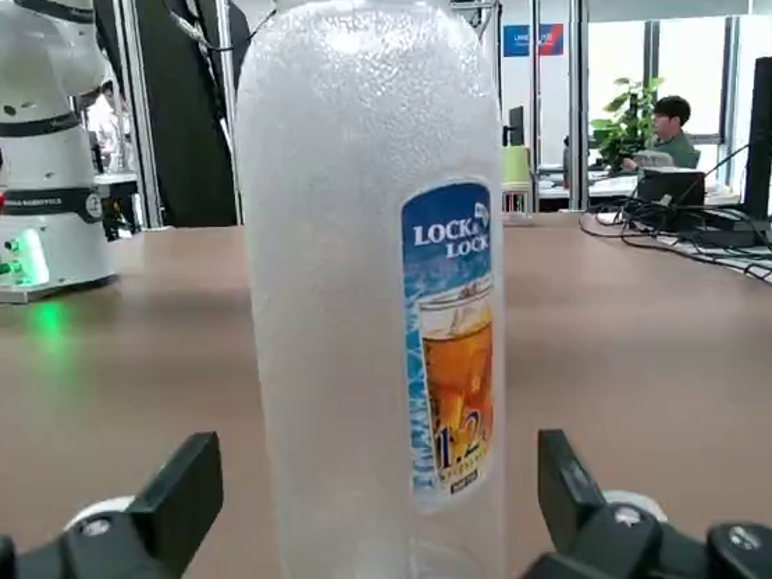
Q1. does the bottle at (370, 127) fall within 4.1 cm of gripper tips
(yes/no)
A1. No

